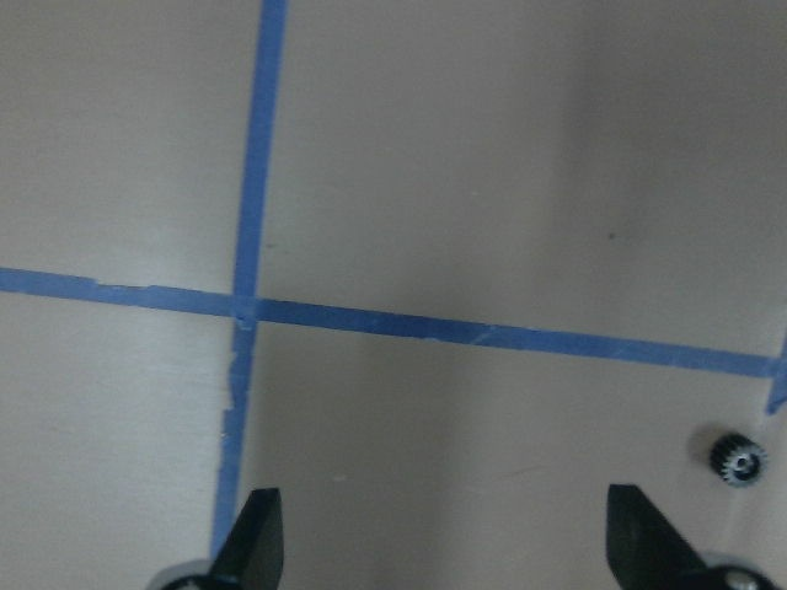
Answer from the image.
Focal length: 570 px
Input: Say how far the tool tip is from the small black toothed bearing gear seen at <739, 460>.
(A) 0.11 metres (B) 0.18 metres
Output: B
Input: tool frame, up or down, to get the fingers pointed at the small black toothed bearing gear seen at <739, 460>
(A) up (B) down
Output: B
